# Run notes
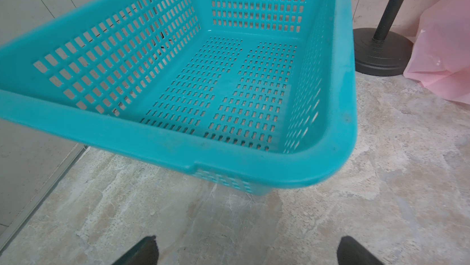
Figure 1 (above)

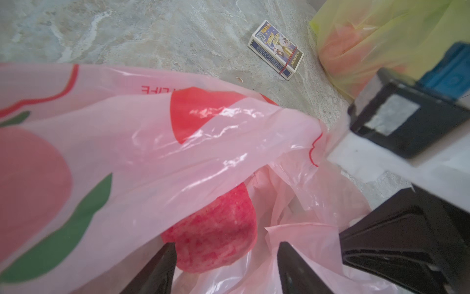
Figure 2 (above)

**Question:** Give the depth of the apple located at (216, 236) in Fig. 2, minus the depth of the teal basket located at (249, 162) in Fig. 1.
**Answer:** 5.4cm

